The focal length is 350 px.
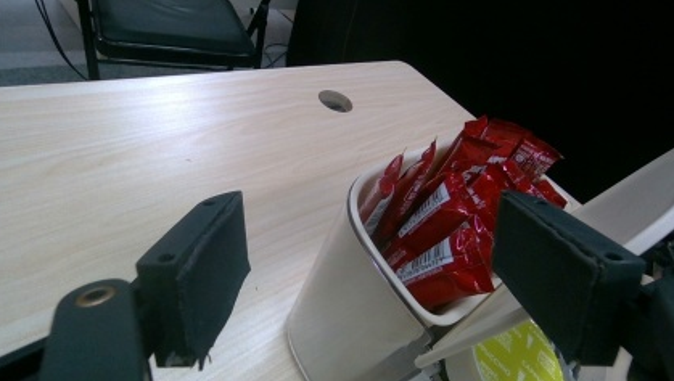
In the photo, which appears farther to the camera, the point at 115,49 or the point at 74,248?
the point at 115,49

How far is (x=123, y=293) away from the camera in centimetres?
6.1

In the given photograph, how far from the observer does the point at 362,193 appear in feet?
0.528

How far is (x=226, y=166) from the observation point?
0.325 metres

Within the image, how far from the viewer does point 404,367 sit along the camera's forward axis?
0.466 feet

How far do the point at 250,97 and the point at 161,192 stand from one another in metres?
0.175

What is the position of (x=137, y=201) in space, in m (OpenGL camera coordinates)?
(-0.155, -0.009, -0.268)

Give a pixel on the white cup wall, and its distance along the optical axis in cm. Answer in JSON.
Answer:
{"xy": [341, 293], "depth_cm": 16.6}

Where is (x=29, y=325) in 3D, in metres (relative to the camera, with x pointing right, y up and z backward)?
(-0.174, -0.076, -0.195)

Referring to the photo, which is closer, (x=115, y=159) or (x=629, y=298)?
(x=629, y=298)

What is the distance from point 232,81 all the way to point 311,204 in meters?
0.200

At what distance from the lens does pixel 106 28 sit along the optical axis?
2.607ft

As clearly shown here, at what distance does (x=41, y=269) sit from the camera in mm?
215

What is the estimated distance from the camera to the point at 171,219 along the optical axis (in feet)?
0.882

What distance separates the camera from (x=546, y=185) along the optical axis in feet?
0.741

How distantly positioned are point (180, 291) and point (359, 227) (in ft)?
0.299

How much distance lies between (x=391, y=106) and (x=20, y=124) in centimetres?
42.0

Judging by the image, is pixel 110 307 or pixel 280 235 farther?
pixel 280 235
